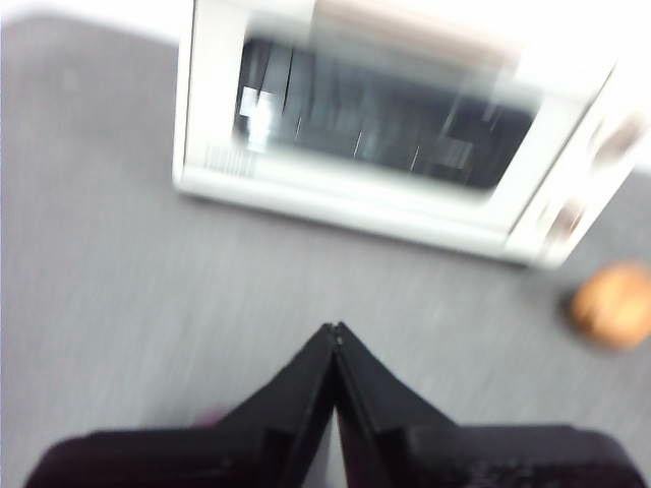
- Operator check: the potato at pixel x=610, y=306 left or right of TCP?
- right
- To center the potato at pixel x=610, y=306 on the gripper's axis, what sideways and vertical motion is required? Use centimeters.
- right 22.6 cm, then down 11.0 cm
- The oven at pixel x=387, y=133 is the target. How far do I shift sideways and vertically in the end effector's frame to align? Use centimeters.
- right 4.1 cm, then up 2.6 cm
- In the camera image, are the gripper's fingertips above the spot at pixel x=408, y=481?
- yes
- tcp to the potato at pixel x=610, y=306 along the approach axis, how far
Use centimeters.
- 23.4 cm
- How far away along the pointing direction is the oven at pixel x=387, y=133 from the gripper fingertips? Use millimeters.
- 266 mm
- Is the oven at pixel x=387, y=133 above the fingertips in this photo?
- yes
